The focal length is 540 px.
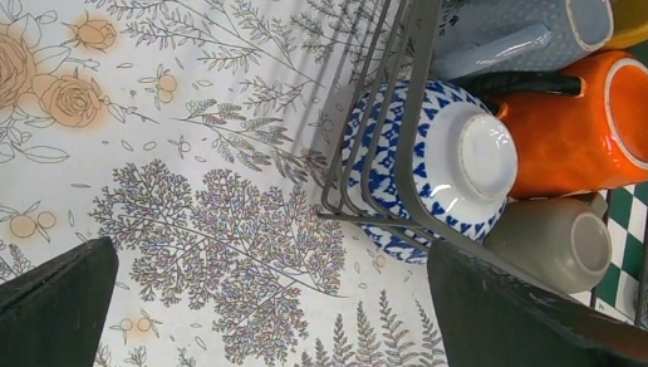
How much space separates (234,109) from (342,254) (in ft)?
0.369

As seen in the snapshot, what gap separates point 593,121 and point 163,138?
0.813ft

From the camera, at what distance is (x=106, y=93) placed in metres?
0.275

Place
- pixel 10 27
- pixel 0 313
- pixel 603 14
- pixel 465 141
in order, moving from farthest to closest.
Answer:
pixel 603 14 > pixel 465 141 > pixel 10 27 > pixel 0 313

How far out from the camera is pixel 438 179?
29.7cm

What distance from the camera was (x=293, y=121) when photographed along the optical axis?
0.336 meters

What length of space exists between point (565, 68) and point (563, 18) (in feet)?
0.143

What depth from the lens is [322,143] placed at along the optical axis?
345 millimetres

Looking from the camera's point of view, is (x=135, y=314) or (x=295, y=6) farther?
(x=295, y=6)

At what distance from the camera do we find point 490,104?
1.236 feet

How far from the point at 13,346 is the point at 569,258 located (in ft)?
1.076

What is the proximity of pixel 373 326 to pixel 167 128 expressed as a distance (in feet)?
0.587

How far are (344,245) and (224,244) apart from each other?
3.23 inches

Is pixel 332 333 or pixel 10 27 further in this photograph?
pixel 332 333

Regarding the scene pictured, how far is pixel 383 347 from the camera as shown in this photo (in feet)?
1.156

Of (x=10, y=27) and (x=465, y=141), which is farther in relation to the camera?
(x=465, y=141)

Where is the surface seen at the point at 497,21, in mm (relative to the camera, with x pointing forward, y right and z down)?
(337, 104, -98)

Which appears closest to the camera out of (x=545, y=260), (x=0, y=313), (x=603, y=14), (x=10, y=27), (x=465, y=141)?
(x=0, y=313)

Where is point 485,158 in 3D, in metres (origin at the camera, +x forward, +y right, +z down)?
(0.308, 0.088, -0.014)

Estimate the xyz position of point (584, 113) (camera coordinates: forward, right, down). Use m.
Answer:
(0.332, 0.153, -0.041)

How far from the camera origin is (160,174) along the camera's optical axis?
28.5cm

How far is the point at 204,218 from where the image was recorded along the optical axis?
0.296 meters

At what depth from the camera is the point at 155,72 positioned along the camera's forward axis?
0.954 feet
